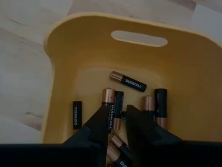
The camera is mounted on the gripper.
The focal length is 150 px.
<question>how far forward along the approach axis is the yellow tray at (90, 42) relative to the finger tips
Give it in mm.</question>
<answer>53</answer>
<question>For the yellow tray at (90, 42), give the up-or-down offset from the gripper's boresight in the wrist image. Give it in mm.</question>
<answer>up 43</answer>
<question>What lateral correction lines the TCP up with the yellow tray at (90, 42) (mm)?</question>
<answer>left 20</answer>
